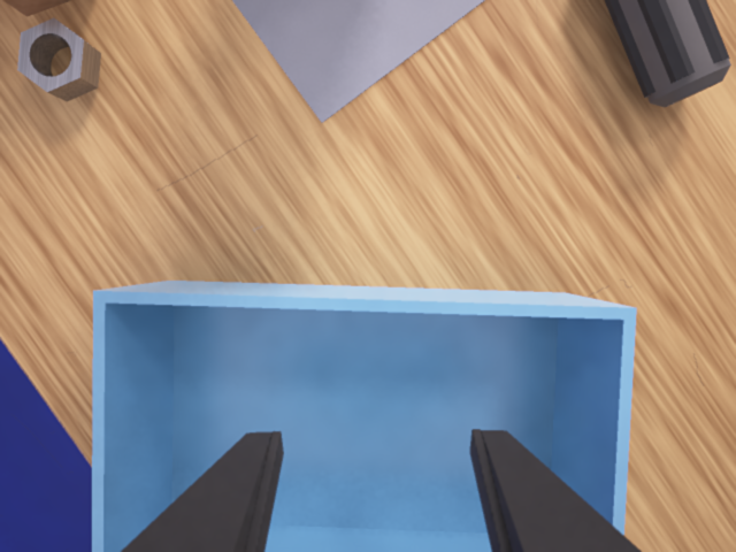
Please tell me the depth of pixel column 521, row 185 as seen from the camera. Give it in cm. Answer: approx. 16.4 cm
Please tell me the depth of the nut at column 43, row 54 as seen from the camera. Give it in cm. Answer: approx. 16.0 cm
Please tell me the depth of the tray at column 354, row 404 as seen from the camera. Give it in cm. Answer: approx. 16.5 cm
Please tell me the depth of pixel column 643, row 29 as seen from the camera. Give it in cm. Answer: approx. 14.4 cm
Please tell me the depth of pixel column 288, row 115 as seen from the camera. Give it in cm. Answer: approx. 16.4 cm
Please tell me the depth of pixel column 1, row 353 as seen from the camera. Give it in cm. Answer: approx. 47.2 cm
